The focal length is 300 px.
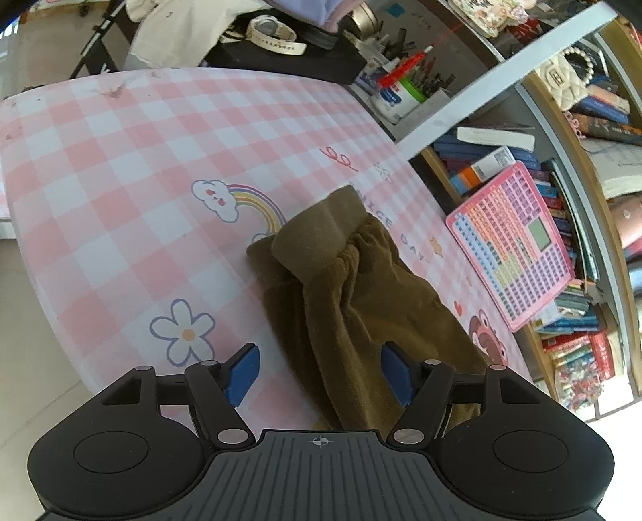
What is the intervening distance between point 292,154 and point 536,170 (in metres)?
0.53

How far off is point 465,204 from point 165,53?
0.56 metres

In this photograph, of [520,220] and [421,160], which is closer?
[520,220]

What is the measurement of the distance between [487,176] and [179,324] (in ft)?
1.88

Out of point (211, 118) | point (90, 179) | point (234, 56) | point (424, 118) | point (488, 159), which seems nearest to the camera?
point (90, 179)

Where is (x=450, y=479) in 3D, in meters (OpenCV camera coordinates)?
(0.025, 0.039, 0.044)

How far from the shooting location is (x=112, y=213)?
145mm

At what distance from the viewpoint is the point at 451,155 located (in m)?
0.56

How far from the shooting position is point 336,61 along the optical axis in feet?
1.43

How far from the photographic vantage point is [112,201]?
5.76 inches

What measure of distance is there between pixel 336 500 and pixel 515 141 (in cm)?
59.9

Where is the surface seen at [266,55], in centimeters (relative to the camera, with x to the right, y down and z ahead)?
(-7.6, -30.2, 32.4)

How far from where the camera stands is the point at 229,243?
0.20 meters

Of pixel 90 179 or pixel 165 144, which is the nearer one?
pixel 90 179

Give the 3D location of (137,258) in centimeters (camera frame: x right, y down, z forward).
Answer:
(-10.5, -1.0, 14.7)

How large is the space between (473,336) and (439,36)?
775 mm

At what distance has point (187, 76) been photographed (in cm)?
23.5

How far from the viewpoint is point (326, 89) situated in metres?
0.45

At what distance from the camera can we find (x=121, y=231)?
0.477 feet

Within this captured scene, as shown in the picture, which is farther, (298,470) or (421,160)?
(421,160)

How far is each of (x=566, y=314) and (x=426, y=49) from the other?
0.69 metres

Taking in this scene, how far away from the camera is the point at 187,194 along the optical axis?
187 millimetres

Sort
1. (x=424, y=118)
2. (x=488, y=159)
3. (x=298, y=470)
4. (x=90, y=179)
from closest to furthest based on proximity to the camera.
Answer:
(x=298, y=470), (x=90, y=179), (x=488, y=159), (x=424, y=118)
